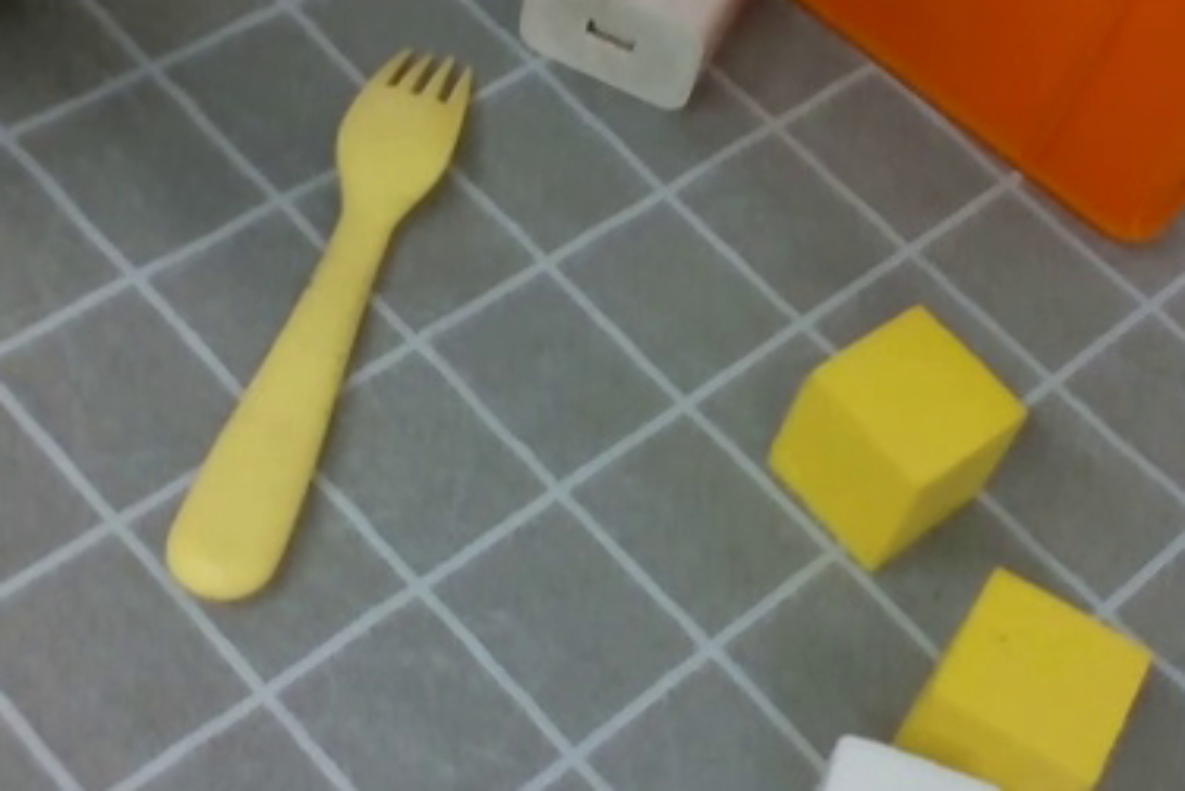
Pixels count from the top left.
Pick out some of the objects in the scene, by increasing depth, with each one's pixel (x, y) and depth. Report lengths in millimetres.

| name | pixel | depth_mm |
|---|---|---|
| yellow utensil | [231, 534] | 389 |
| yellow cube | [906, 427] | 401 |

